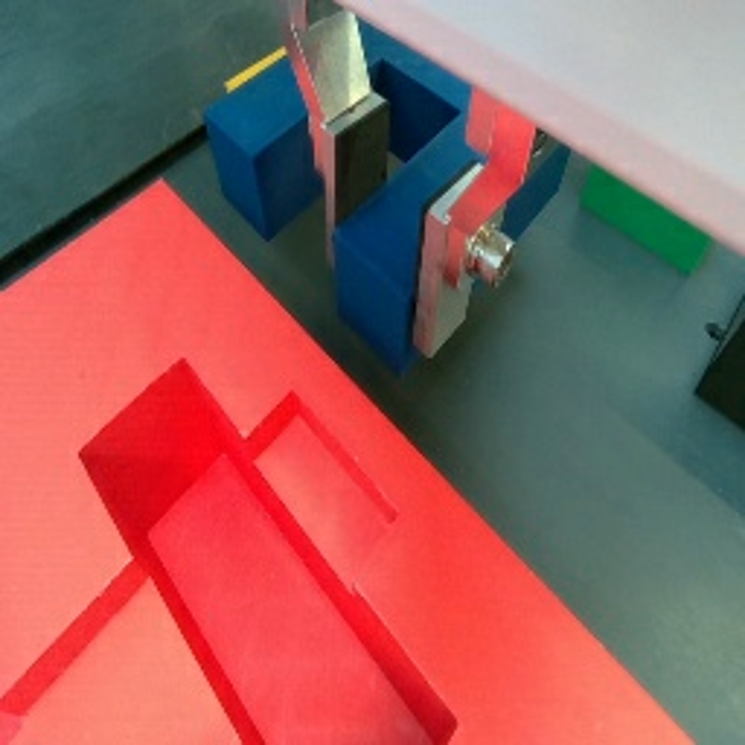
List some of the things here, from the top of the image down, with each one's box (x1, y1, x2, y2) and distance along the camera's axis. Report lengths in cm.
1. yellow block: [224, 47, 285, 93]; 25.1 cm
2. green block: [582, 166, 710, 274]; 21.3 cm
3. red plastic board: [0, 183, 690, 745]; 15.0 cm
4. red plastic board: [0, 268, 131, 698]; 11.1 cm
5. red plastic board: [81, 364, 690, 742]; 9.9 cm
6. red plastic board: [247, 396, 396, 585]; 12.3 cm
7. red plastic board: [151, 460, 431, 745]; 13.9 cm
8. red plastic board: [0, 562, 146, 716]; 10.5 cm
9. red plastic board: [12, 582, 239, 745]; 10.6 cm

